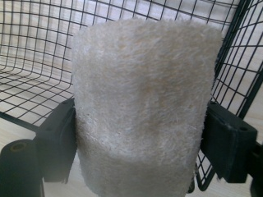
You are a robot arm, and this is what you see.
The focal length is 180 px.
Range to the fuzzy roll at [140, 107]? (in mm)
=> Approx. 62 mm
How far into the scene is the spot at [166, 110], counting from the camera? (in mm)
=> Approx. 64 mm
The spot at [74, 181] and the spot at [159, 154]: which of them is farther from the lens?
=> The spot at [74, 181]
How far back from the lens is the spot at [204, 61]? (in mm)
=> Approx. 62 mm
